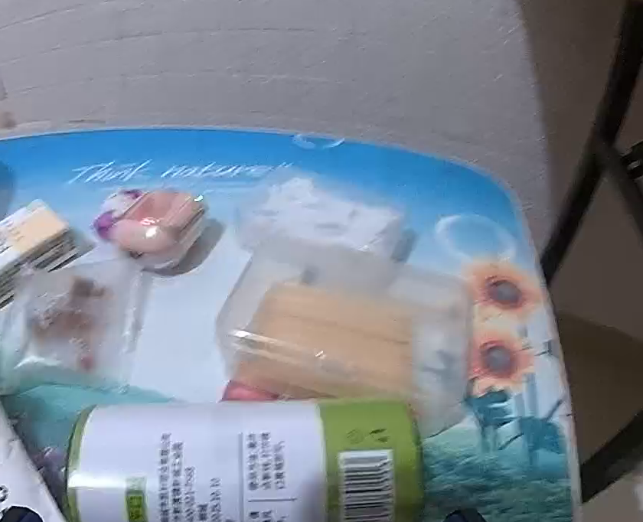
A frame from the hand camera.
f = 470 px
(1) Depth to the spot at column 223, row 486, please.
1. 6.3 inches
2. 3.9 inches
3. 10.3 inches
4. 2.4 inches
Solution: 2.
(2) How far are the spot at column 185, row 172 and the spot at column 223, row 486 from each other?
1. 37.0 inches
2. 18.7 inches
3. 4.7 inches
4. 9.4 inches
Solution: 4.
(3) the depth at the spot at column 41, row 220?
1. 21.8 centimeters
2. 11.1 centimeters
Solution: 1.
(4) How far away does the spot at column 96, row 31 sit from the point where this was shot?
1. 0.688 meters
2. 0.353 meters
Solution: 1.
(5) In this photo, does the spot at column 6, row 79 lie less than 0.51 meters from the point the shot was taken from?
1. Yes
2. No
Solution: 2.
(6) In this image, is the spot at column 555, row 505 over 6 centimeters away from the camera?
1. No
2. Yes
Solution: 2.
